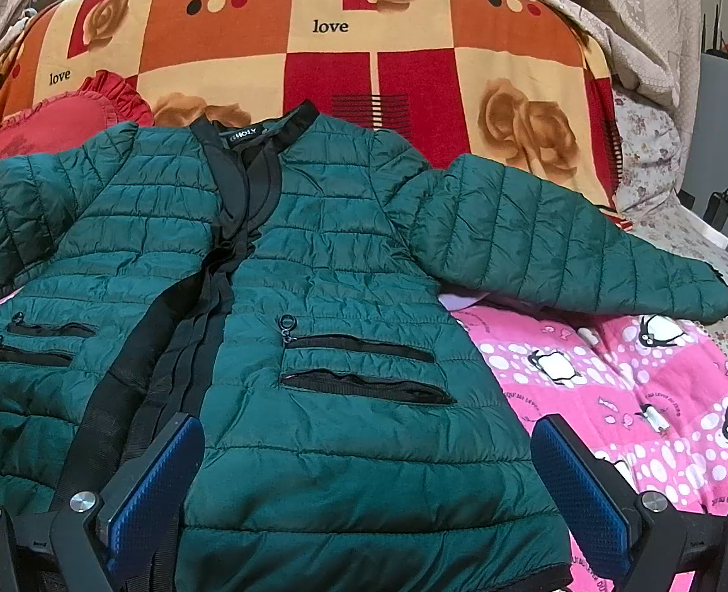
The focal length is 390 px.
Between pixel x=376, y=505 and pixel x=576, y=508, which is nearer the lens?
pixel x=576, y=508
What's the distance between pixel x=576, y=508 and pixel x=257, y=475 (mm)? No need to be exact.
146
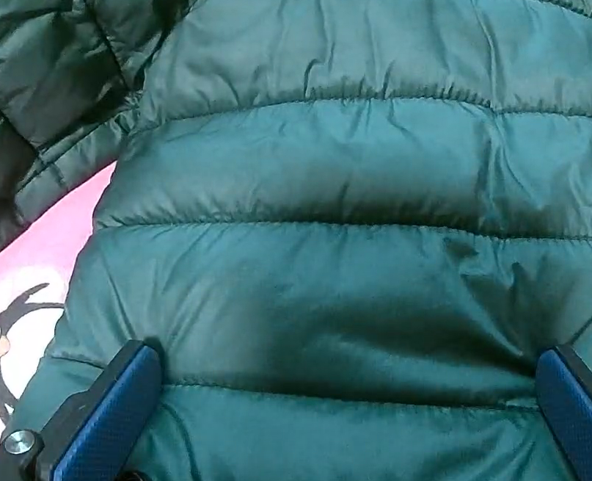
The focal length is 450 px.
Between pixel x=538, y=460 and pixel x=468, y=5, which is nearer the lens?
pixel x=538, y=460
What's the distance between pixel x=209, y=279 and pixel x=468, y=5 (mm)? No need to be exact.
129
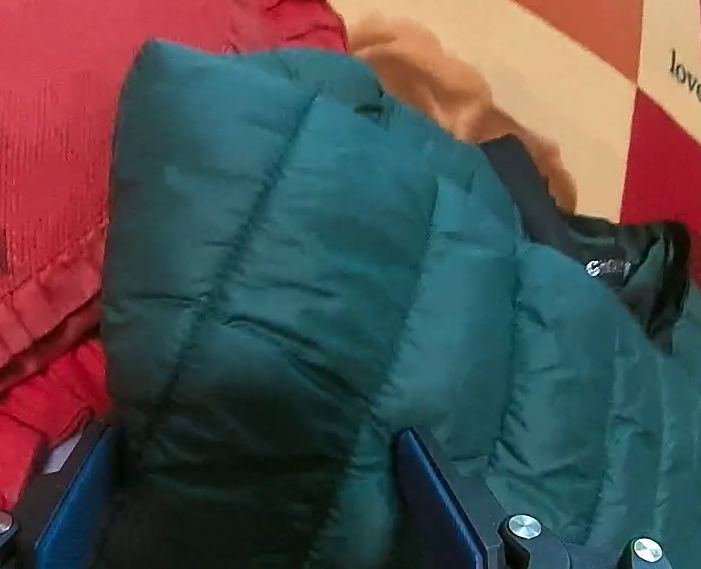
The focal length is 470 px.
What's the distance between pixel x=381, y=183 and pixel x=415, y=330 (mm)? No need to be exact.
42
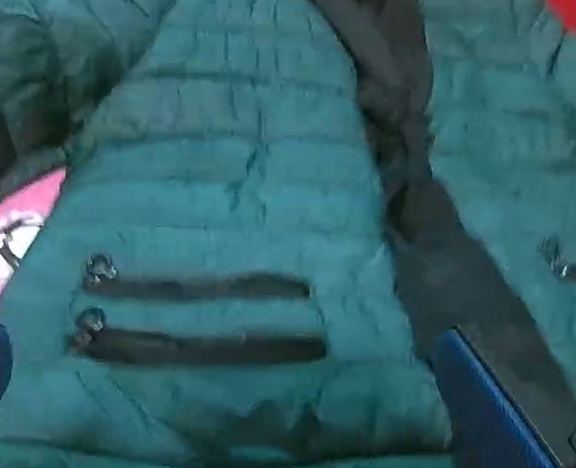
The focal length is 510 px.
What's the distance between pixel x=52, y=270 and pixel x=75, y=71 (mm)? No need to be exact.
157
